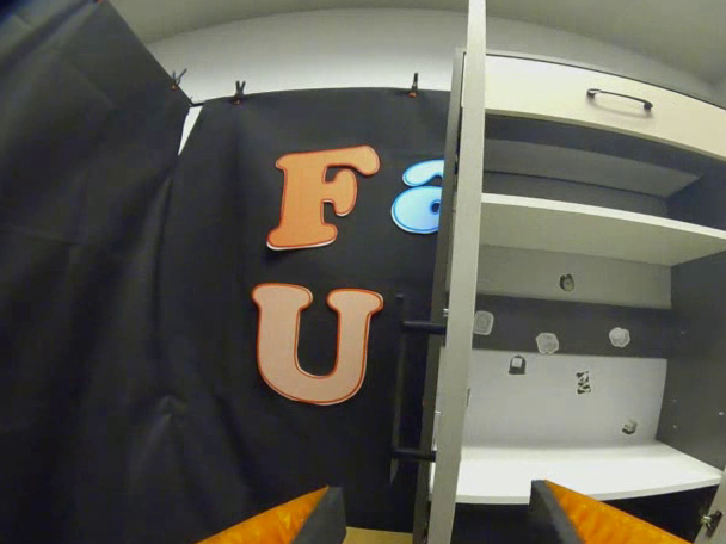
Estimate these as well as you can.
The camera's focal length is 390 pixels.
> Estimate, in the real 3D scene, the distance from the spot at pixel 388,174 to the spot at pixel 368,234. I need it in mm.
211 millimeters
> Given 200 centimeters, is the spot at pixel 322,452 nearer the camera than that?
yep
